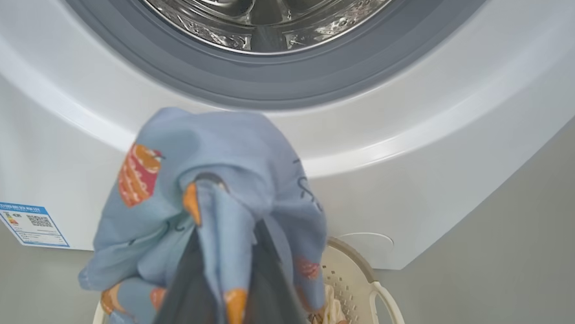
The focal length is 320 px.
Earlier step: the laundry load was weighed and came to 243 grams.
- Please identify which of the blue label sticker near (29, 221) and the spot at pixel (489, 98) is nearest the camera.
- The spot at pixel (489, 98).
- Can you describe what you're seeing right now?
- I see a patterned light blue cloth held up in front of a white front-loading washing machine, with a cream-coloured basket below it.
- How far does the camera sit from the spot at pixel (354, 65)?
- 25.3cm.
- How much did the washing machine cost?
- I can't tell its price from this photo.
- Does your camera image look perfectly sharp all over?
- No, it's somewhat soft, and the nearest part of the view is blurry.
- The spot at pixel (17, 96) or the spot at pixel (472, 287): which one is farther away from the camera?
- The spot at pixel (472, 287).
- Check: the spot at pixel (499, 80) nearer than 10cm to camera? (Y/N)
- N.
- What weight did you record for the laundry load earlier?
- 243 grams
